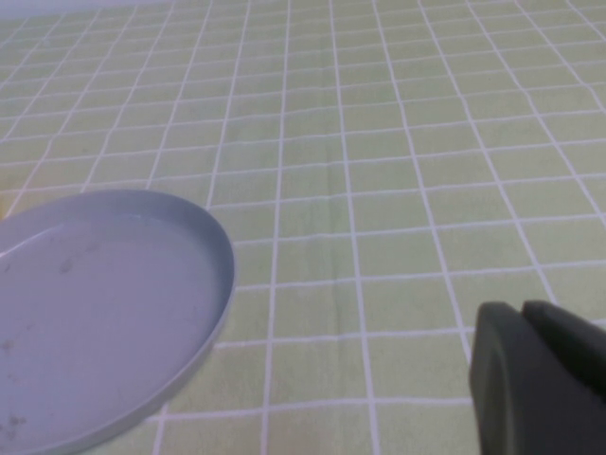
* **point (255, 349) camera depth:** 307 mm
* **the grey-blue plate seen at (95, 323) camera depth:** 328 mm
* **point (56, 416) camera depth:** 284 mm
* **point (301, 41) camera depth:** 618 mm
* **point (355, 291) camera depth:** 332 mm
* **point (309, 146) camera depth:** 458 mm
